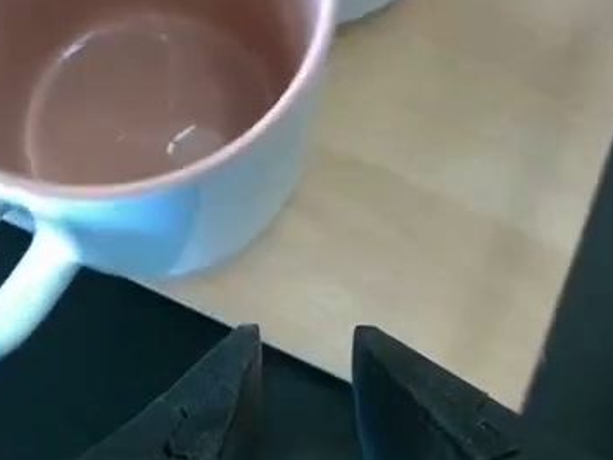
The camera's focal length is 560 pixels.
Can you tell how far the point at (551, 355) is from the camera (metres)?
0.234
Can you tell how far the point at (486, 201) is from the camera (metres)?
0.206
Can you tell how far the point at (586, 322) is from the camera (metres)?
0.242
